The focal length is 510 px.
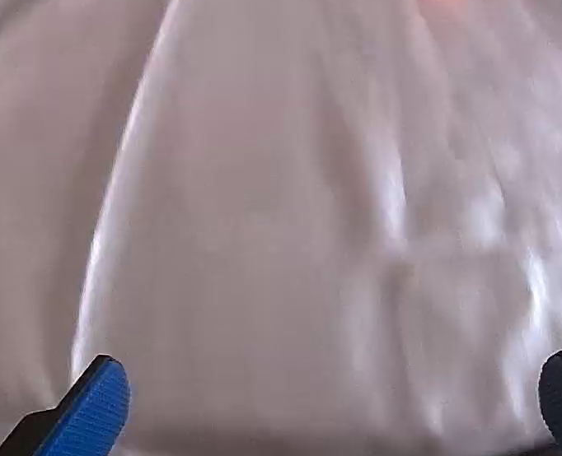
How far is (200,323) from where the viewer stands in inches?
6.73

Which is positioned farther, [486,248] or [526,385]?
[486,248]

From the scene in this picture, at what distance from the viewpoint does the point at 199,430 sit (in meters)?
0.16

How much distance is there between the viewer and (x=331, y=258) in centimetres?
18.3

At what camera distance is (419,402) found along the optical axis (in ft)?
0.52

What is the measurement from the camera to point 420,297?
0.576 ft

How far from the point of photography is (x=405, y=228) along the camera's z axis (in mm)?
189

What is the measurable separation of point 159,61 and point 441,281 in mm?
160

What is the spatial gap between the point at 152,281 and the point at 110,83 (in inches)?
3.98

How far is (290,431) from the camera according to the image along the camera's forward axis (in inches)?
6.24

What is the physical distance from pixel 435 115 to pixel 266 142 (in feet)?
0.25

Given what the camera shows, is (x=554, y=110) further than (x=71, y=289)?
Yes

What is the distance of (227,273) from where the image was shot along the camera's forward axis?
7.05 inches

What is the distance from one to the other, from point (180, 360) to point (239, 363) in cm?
2.0

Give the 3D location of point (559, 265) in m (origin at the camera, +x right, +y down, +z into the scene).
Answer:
(0.111, 0.016, 0.181)

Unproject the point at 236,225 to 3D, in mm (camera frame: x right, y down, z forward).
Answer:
(-17, -1, 188)

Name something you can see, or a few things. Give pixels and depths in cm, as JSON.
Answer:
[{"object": "pink-covered table", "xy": [172, 147], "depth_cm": 20.3}]

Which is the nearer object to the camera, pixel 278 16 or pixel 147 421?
pixel 147 421
